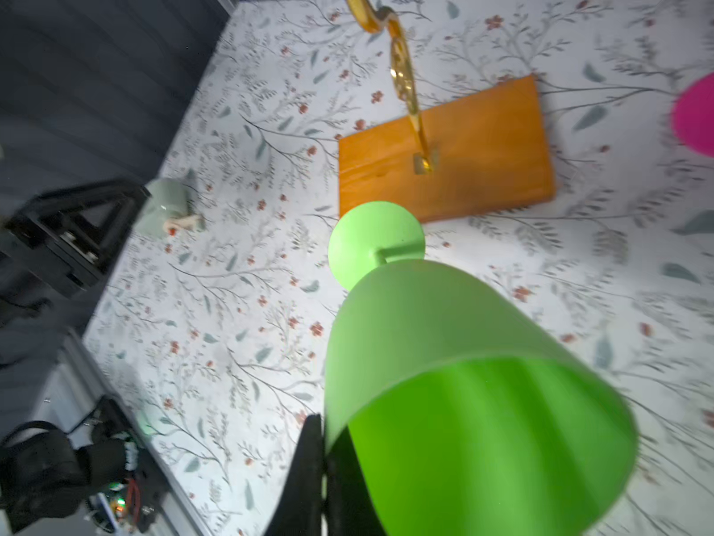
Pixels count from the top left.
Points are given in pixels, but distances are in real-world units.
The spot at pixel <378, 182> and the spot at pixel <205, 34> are 55.2 cm apart.
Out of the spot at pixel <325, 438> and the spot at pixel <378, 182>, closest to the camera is the spot at pixel <325, 438>.
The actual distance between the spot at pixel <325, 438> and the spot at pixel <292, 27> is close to 59.2 cm.
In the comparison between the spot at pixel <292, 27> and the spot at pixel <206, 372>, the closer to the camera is the spot at pixel <206, 372>.
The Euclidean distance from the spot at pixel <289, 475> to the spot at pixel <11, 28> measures 66.8 cm.
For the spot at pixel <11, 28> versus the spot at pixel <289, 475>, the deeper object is the spot at pixel <11, 28>.
